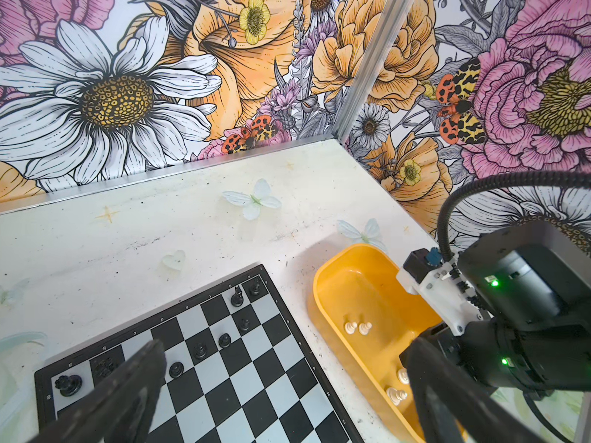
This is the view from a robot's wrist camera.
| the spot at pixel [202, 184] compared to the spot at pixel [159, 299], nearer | The spot at pixel [159, 299] |
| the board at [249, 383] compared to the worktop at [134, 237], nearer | The board |
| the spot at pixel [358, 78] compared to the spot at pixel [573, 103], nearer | The spot at pixel [573, 103] |
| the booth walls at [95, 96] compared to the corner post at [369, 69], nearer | The booth walls |
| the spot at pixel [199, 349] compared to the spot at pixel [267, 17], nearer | The spot at pixel [199, 349] |
